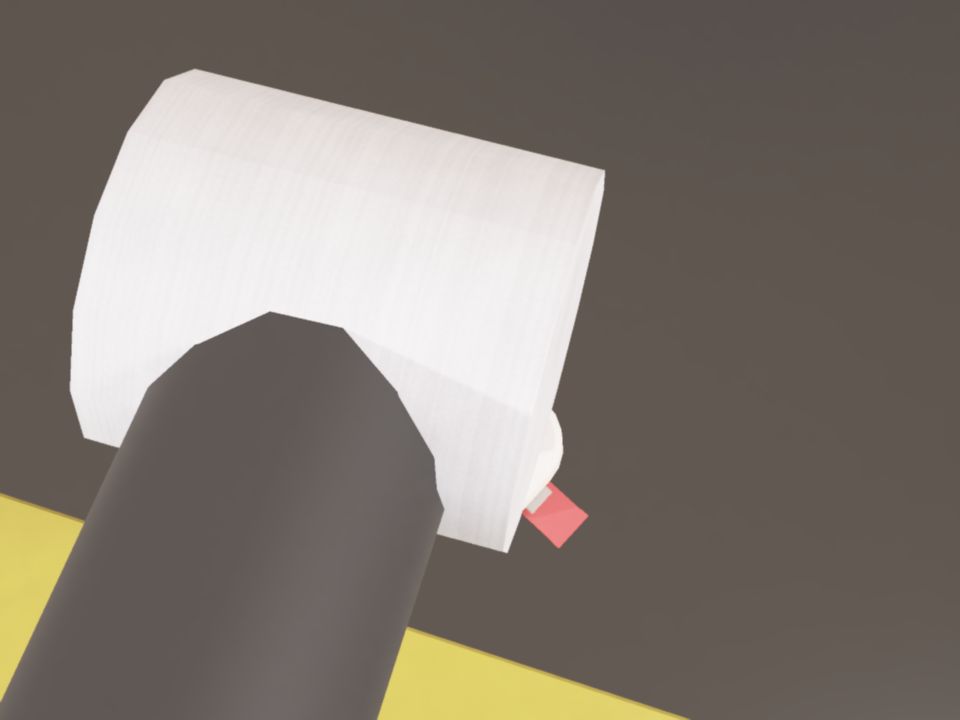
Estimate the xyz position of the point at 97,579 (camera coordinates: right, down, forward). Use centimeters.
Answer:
(-7.9, 4.6, 33.2)

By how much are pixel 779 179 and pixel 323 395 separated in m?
1.70

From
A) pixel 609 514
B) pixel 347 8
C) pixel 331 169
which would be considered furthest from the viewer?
pixel 347 8

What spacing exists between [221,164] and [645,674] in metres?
1.47

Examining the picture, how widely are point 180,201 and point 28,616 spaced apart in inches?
20.80

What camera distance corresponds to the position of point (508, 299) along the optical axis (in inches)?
14.20

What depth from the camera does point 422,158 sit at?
1.251ft

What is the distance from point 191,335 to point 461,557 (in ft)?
4.81

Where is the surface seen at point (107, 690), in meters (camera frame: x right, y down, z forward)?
(-0.073, 0.064, 0.311)

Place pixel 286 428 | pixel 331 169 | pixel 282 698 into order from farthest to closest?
pixel 331 169 → pixel 286 428 → pixel 282 698

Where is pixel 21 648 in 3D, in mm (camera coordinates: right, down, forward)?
(-239, 150, 834)

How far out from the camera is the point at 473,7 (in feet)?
6.81

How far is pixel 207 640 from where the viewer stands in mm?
318

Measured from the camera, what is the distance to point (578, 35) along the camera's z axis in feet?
6.76

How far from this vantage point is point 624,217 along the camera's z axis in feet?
6.46

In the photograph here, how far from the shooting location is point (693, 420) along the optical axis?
1.88m

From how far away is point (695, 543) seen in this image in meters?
1.82

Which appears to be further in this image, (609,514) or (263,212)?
(609,514)

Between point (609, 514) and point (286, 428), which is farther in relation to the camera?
point (609, 514)

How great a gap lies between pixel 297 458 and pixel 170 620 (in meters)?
0.04

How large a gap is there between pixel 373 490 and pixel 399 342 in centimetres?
3.5

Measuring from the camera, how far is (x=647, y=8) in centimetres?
207.5
